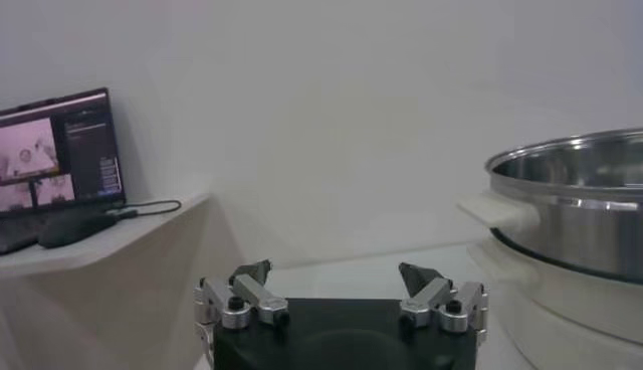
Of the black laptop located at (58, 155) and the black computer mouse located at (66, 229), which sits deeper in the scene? Farther: the black laptop
